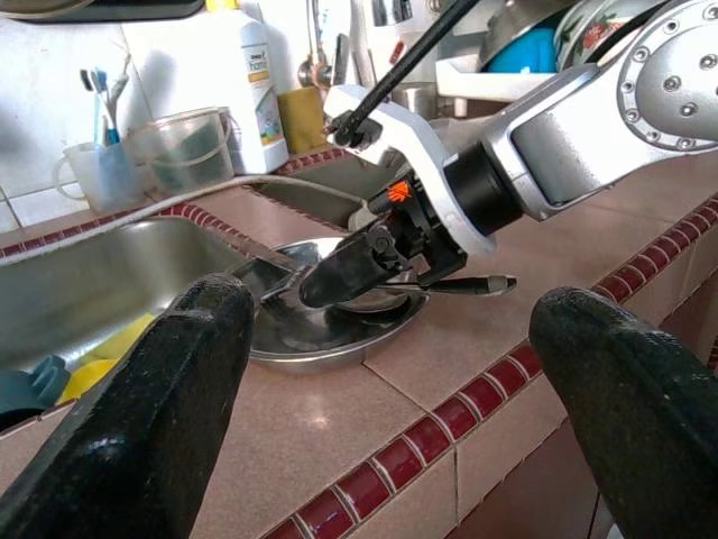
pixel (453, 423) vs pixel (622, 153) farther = pixel (453, 423)
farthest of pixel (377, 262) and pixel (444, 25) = pixel (377, 262)
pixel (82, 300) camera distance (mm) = 541
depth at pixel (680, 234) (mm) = 359
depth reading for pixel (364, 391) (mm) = 243
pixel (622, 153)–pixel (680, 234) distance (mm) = 224
